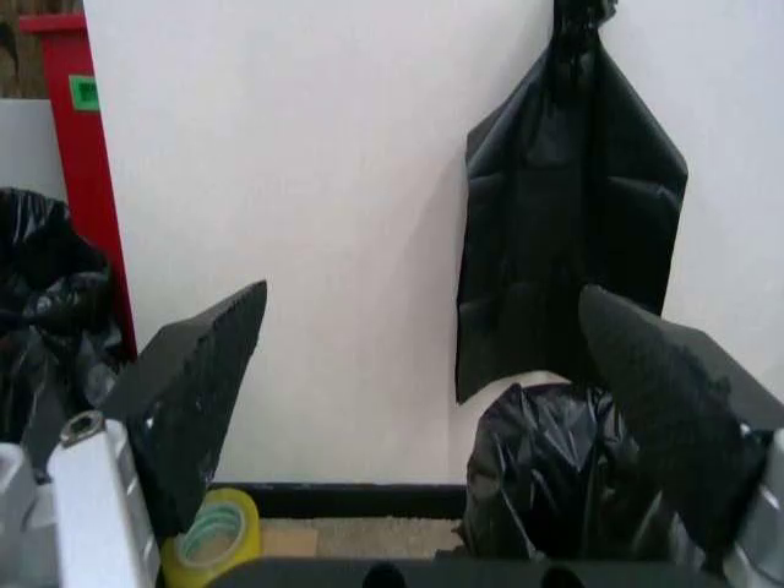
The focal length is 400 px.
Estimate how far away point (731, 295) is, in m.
0.597
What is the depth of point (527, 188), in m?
0.523
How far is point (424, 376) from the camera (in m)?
0.621
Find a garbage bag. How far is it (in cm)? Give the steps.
Position in the image: (576, 172)
Opposite edges: (468, 196), (678, 209)
Apparent size = √((678 − 468)² + (209 − 196)²) = 210 px
Physical size ≈ 25.2 cm
Depth = focal length × physical size ÷ apparent size = 400 × 25.2 ÷ 210 = 48.0 cm
